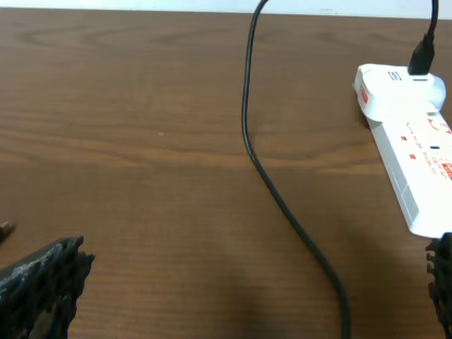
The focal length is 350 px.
<question>Suppose the lens faces north horizontally: is the white adapter more to the west or east of the image centre?</question>
<answer>east</answer>
<question>If the white adapter were moved farther out on its current side of the gripper, which way would it go in the image, left or right?</question>
<answer>right</answer>
<question>Sweeping your gaze down the frame from its upper edge, which would you notice first, the black plug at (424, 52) or the white adapter?</question>
<answer>the black plug</answer>
